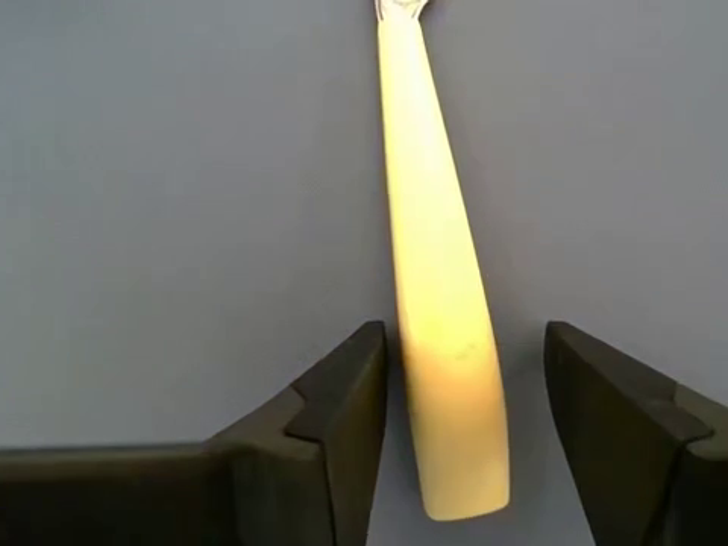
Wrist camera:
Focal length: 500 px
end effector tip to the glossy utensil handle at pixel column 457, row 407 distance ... 1.4 centimeters
